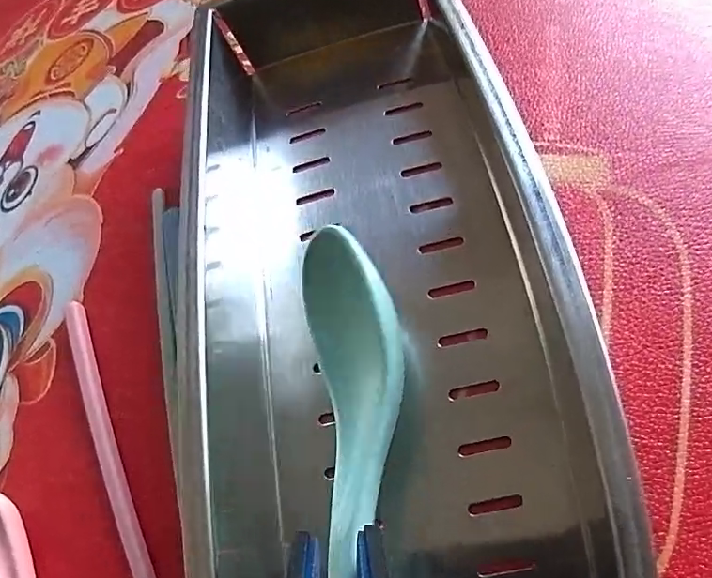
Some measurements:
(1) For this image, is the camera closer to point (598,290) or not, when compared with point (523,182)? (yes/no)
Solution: No
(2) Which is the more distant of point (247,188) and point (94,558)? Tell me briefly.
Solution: In this photo, of point (247,188) and point (94,558), the more distant one is point (247,188).
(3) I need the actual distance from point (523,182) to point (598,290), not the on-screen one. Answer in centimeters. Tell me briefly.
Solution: A straight line from point (523,182) to point (598,290) would be 4.7 cm long.
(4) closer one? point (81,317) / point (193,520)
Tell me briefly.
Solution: Measured from the camera, the closer of point (81,317) and point (193,520) is point (193,520).
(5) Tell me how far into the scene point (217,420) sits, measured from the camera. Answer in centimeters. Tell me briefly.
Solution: Point (217,420) appears at a camera distance of 13.3 cm.
